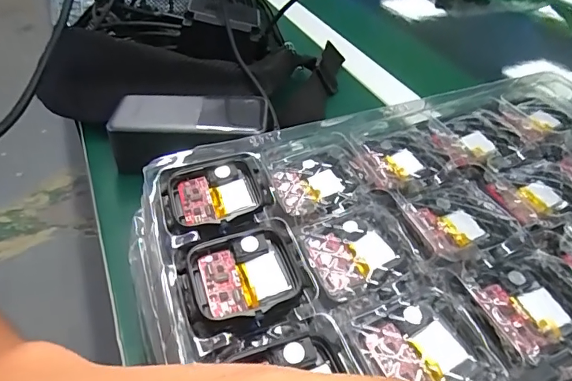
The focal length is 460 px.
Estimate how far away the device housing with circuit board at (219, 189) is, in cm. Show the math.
Endpoints: (171, 214), (257, 188)
Actual size ≈ 4.4 cm
Size in pixels = sqrt((257 - 171)^2 + (214 - 188)^2) = 90 px
Depth = focal length * actual size / size in pixels = 460 * 4.4 / 90 = 22.5 cm
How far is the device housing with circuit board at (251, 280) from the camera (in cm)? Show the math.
Endpoints: (191, 289), (294, 261)
Actual size ≈ 4.4 cm
Size in pixels = sqrt((294 - 191)^2 + (289 - 261)^2) = 107 px
Depth = focal length * actual size / size in pixels = 460 * 4.4 / 107 = 18.9 cm
